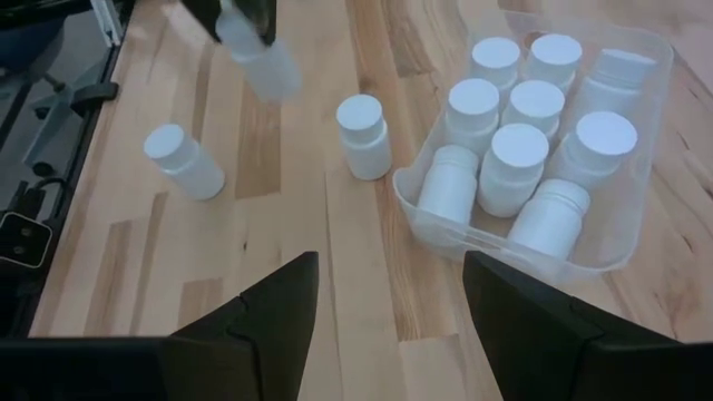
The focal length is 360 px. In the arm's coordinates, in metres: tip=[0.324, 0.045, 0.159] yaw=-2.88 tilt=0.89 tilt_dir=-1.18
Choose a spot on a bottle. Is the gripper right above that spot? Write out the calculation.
Bottle: at (174, 150)
Going straight down, the gripper lands at: (410, 347)
Error right in the picture: about -0.180 m
Error up in the picture: about 0.144 m
Picture right, in the arm's axes = (cos(yaw), sin(yaw)) = (cos(-2.88), sin(-2.88)) = (-0.966, -0.259)
Picture up, in the arm's axes = (-sin(yaw), cos(yaw)) = (0.259, -0.966)
Move = error right * picture right + error up * picture up = -0.180 * (-0.966, -0.259) + 0.144 * (0.259, -0.966) = (0.211, -0.092) m
New position = tip + move = (0.324, 0.045) + (0.211, -0.092) = (0.535, -0.047) m
Distance to move = sqrt(0.211^2 + (-0.092)^2) = 0.230 m
Lined up (within 0.02 m)? 0.230 >= 0.02, so no
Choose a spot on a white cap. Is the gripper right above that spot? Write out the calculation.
White cap: at (496, 50)
Going straight down, the gripper lands at: (410, 347)
Error right in the picture: about 0.083 m
Error up in the picture: about 0.205 m
Picture right, in the arm's axes = (cos(yaw), sin(yaw)) = (cos(-2.88), sin(-2.88)) = (-0.966, -0.259)
Picture up, in the arm's axes = (-sin(yaw), cos(yaw)) = (0.259, -0.966)
Move = error right * picture right + error up * picture up = 0.083 * (-0.966, -0.259) + 0.205 * (0.259, -0.966) = (-0.027, -0.220) m
New position = tip + move = (0.324, 0.045) + (-0.027, -0.220) = (0.297, -0.175) m
Distance to move = sqrt((-0.027)^2 + (-0.220)^2) = 0.222 m
Lined up (within 0.02 m)? 0.222 >= 0.02, so no
